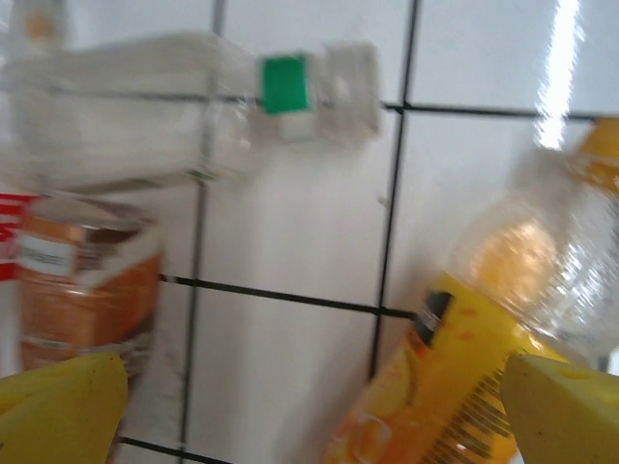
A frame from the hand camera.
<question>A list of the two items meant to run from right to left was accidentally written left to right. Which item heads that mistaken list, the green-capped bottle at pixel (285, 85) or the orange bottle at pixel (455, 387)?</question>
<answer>the green-capped bottle</answer>
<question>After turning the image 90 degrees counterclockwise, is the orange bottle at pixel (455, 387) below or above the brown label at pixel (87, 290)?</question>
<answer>above</answer>
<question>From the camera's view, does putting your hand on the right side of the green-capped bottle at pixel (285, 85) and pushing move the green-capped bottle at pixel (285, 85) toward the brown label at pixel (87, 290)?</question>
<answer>yes</answer>
